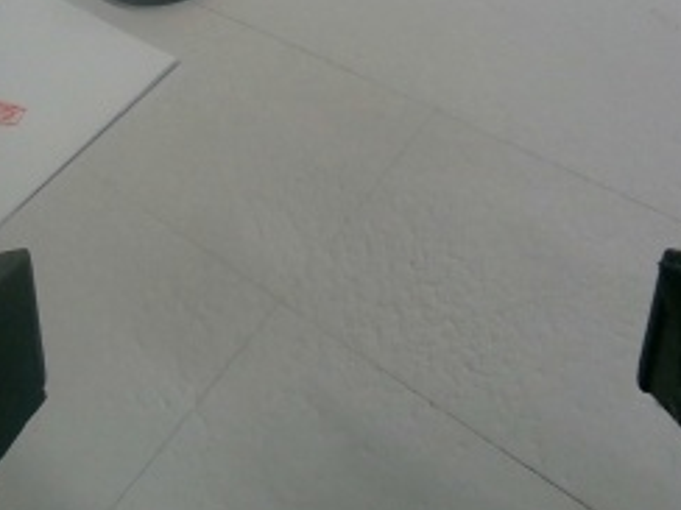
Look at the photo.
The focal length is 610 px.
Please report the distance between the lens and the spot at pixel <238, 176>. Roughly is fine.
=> 213 mm.
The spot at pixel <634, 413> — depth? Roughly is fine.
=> 170 mm.
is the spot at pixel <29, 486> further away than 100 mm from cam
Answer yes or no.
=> Yes.
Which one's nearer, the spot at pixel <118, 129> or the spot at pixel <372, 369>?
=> The spot at pixel <372, 369>.
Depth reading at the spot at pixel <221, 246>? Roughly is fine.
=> 199 mm.
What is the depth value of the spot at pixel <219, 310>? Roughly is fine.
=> 189 mm.
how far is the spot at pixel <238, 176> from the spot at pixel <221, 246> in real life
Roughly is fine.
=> 28 mm.
